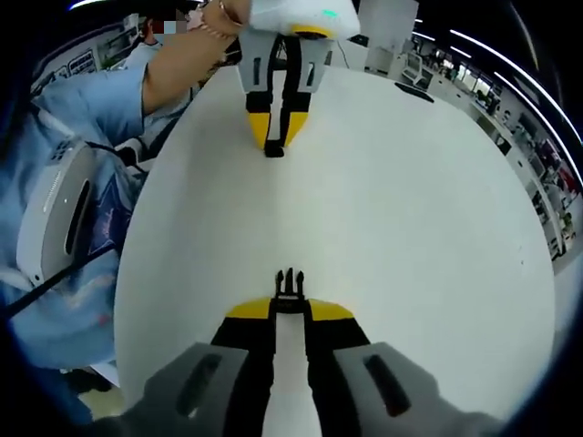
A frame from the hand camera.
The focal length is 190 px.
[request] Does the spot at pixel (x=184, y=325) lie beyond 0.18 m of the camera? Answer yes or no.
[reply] no
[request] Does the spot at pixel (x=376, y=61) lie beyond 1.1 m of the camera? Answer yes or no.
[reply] yes
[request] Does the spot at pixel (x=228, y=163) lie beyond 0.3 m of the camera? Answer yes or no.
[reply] no
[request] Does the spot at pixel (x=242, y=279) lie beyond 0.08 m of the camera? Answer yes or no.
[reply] yes
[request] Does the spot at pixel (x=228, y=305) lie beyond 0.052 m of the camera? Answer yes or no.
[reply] yes
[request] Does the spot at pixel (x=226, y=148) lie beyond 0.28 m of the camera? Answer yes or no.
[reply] no
